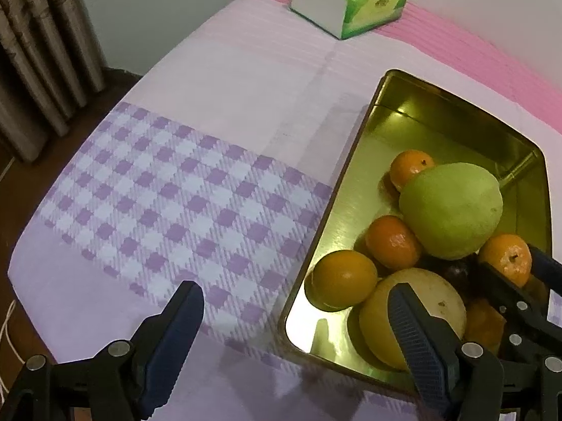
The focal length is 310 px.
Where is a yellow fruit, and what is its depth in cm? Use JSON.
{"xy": [344, 277], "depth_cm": 17.0}
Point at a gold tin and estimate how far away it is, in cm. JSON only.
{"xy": [412, 113], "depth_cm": 26.9}
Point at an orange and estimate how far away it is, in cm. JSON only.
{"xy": [508, 252], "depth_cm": 15.9}
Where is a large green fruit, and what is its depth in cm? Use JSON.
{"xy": [451, 204], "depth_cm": 15.5}
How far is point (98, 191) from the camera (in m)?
0.212
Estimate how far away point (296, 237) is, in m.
0.213
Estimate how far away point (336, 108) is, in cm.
27.1
